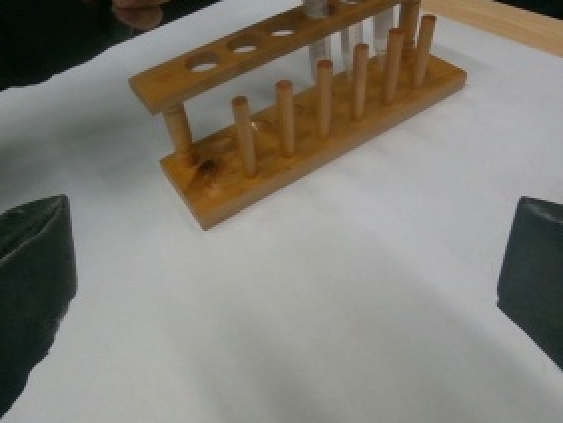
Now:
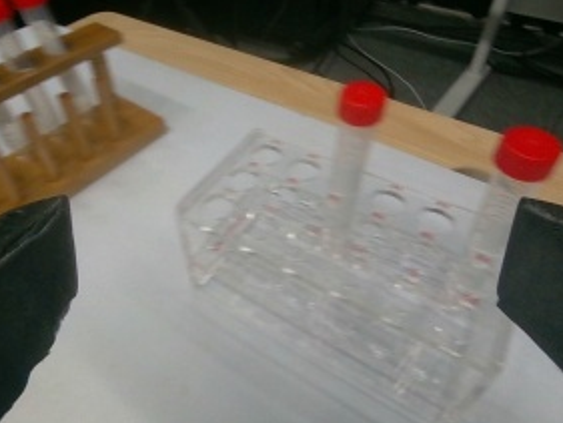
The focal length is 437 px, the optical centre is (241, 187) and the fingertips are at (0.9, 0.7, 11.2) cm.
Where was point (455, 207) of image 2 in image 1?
out of view
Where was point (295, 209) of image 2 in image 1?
out of view
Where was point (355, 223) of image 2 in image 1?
out of view
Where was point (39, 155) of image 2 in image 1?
[354, 92]
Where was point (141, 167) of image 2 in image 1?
[440, 120]
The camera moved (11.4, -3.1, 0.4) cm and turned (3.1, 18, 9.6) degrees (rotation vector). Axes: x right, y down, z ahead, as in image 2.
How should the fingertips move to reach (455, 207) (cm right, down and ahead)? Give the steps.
Same point in image 1: out of view, so can't triangulate
Estimated depth ≈ 21.7 cm
Right of the camera = (x - centre x) · depth / focal length = (455 - 241) · 21.7 / 437 = 10.6 cm
Down from the camera = (y - centre y) · depth / focal length = (207 - 187) · 21.7 / 437 = 1.0 cm
Offset = (right, down, depth) - fingertips = (10.6, 1.0, 21.7) - (0.9, 0.7, 11.2) = (9.7, 0.3, 10.5) cm
Between the fingers? no
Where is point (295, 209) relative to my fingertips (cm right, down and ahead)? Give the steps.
Same point in image 1: out of view, so can't triangulate
Estimated depth ≈ 22.2 cm
Right of the camera = (x - centre x) · depth / focal length = (295 - 241) · 22.2 / 437 = 2.7 cm
Down from the camera = (y - centre y) · depth / focal length = (209 - 187) · 22.2 / 437 = 1.1 cm
Offset = (right, down, depth) - fingertips = (2.7, 1.1, 22.2) - (0.9, 0.7, 11.2) = (1.8, 0.4, 11.0) cm
Between the fingers? no
